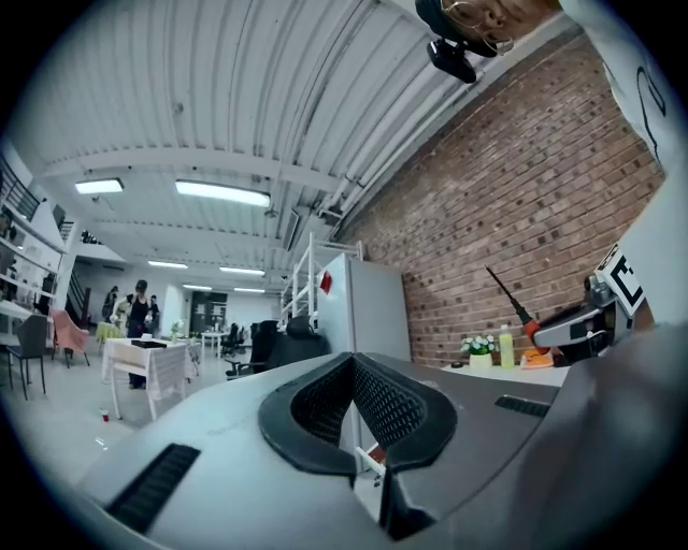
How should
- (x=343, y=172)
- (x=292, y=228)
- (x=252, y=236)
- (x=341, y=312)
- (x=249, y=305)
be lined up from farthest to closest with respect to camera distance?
(x=249, y=305) → (x=252, y=236) → (x=292, y=228) → (x=343, y=172) → (x=341, y=312)

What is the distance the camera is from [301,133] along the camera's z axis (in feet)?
4.40

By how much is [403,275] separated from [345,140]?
5.104 feet

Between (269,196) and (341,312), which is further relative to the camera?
(269,196)

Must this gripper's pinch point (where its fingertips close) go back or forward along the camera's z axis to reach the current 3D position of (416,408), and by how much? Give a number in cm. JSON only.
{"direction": "back", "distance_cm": 5.3}

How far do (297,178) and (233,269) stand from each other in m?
2.97

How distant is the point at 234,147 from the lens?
1309 mm

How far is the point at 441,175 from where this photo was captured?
3.429 ft

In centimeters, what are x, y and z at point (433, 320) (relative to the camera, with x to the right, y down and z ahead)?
(60.3, 33.0, 105.2)

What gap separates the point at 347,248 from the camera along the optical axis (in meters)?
1.86

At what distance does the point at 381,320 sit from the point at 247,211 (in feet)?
8.72

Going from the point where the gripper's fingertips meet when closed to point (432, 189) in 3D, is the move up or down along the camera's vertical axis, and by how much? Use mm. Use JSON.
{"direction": "up", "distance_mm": 730}

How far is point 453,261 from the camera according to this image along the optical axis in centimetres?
96.6

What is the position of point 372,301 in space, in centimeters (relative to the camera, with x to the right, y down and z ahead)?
(15.9, 18.1, 106.5)

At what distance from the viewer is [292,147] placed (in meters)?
1.48

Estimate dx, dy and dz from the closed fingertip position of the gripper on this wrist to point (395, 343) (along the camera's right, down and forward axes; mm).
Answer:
(316, 430, 951)

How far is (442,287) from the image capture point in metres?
1.02

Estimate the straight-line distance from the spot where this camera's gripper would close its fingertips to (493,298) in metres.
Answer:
1.01

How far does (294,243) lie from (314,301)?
1.76 meters

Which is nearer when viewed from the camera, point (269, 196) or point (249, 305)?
point (269, 196)

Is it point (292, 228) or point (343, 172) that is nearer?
point (343, 172)

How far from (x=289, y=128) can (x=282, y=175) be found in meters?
0.53

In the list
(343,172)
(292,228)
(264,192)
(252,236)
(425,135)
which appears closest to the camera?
(425,135)

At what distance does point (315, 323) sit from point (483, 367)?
125.1 centimetres

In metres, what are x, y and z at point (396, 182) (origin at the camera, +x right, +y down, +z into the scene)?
(0.487, -0.950, 1.501)

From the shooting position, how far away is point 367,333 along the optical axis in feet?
3.18

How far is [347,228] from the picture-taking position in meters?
2.37
